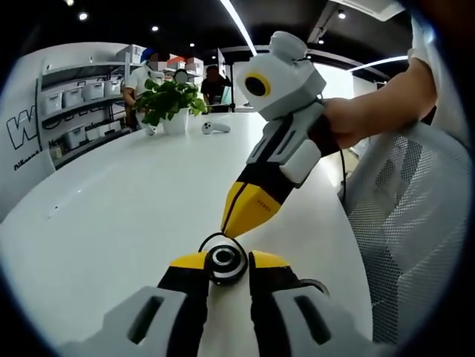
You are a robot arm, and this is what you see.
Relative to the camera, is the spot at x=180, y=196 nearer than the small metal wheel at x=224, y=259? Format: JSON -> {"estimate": false}
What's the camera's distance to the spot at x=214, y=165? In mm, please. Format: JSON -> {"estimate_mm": 357}
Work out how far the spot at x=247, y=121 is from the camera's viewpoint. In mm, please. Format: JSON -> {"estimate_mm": 1030}
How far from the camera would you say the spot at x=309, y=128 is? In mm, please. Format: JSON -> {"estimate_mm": 104}
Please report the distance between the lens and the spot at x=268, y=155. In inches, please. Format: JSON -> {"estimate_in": 5.2}
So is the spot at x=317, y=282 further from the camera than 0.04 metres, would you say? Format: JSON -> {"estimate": true}
